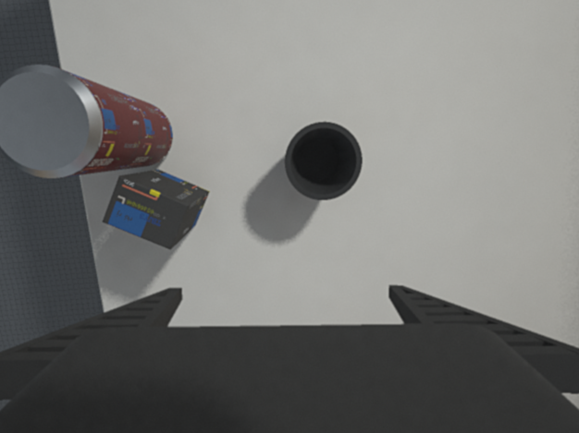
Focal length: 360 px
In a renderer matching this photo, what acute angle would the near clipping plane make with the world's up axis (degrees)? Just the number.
79

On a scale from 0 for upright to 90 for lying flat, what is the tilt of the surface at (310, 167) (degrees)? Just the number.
90

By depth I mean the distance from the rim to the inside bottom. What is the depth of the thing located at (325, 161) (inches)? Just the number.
1.7

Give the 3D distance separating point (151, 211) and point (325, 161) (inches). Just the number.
5.7

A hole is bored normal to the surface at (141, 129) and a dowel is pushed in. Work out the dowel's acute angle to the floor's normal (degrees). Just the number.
90

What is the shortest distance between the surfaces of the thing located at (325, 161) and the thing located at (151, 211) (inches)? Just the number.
2.6

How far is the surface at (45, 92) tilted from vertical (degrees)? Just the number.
90

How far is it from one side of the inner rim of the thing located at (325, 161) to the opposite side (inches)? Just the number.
1.9

